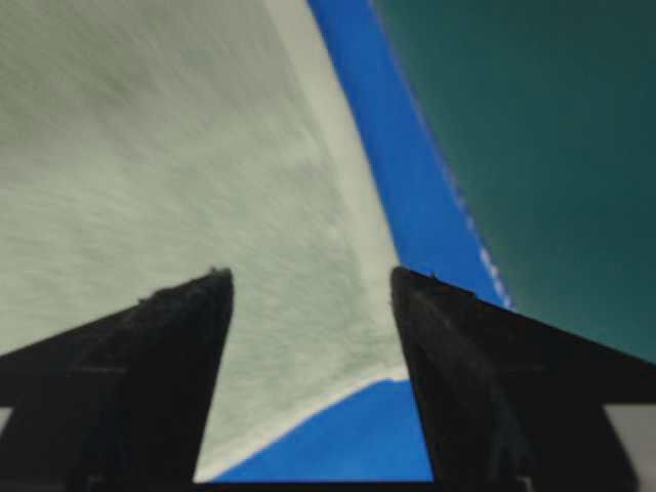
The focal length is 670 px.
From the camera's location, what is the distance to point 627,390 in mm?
82

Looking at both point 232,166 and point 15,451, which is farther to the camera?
point 232,166

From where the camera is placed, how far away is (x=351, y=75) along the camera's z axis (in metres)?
0.308

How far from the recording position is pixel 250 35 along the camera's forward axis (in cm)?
29.7

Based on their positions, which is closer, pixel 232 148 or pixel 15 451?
pixel 15 451

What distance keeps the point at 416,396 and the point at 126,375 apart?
2.71 inches

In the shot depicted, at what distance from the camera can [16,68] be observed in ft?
0.896

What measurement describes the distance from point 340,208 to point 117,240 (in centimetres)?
10.0

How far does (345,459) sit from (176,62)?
0.645 feet

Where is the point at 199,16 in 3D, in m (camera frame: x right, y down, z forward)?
(-0.055, -0.105, 0.292)

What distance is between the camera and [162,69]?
0.946ft

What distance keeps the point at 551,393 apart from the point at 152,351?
0.055 m

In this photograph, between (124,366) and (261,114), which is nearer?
(124,366)

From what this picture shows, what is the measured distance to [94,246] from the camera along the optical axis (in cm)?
28.1

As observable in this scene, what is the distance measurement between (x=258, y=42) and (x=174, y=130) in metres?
0.055

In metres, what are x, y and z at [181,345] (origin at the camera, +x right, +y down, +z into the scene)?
(-0.023, 0.015, 0.110)

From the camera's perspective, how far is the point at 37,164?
0.274 meters

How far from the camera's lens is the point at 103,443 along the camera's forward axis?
0.258ft

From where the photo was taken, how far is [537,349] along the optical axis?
0.096 m

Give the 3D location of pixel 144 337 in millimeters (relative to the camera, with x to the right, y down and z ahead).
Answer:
(-27, 12, 100)

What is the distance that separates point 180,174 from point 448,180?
126mm
